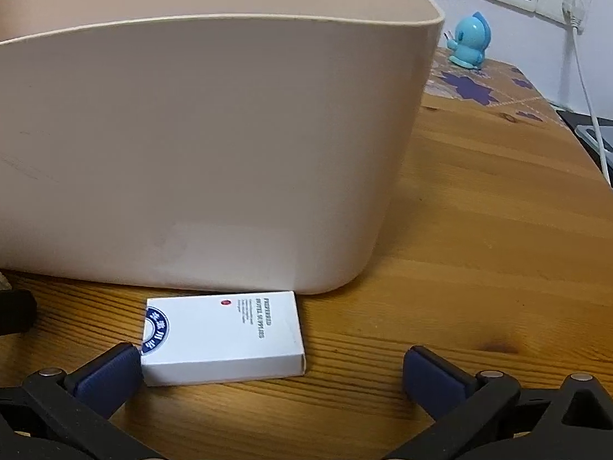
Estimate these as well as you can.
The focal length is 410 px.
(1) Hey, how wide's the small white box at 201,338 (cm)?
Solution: 3.3 centimeters, roughly.
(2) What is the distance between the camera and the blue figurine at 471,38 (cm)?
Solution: It's about 39.8 centimeters away.
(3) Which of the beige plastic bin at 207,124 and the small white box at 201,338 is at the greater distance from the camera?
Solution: I'd go with the small white box.
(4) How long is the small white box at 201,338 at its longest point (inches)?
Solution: It measures roughly 2.3 inches.
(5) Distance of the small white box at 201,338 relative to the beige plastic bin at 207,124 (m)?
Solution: Around 0.076 meters.
